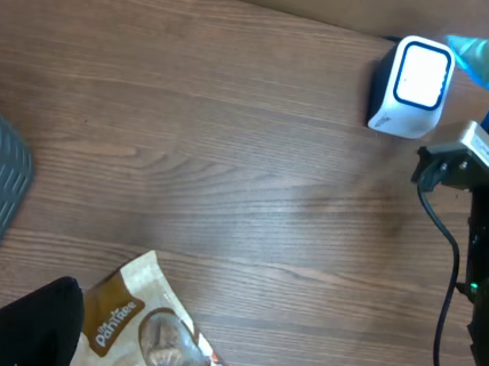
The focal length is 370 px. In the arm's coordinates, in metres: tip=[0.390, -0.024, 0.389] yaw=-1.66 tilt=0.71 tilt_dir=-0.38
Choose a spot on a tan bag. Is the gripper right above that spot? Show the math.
Tan bag: at (142, 338)
Spot straight below the gripper: (198, 262)
Offset right in the image ≈ -0.058 m
Offset up in the image ≈ -0.080 m
Image right, in the arm's axes = (cos(yaw), sin(yaw)) = (cos(-1.66), sin(-1.66)) = (-0.089, -0.996)
Image up, in the arm's axes = (-sin(yaw), cos(yaw)) = (0.996, -0.089)
Move = offset right * image right + offset up * image up = -0.058 * (-0.089, -0.996) + (-0.080) * (0.996, -0.089) = (-0.075, 0.065) m
Goal = tip + move = (0.390, -0.024) + (-0.075, 0.065) = (0.315, 0.041) m
Length of the move = sqrt((-0.075)^2 + 0.065^2) = 0.099 m
Lined up (within 0.02 m)? 0.099 >= 0.02, so no
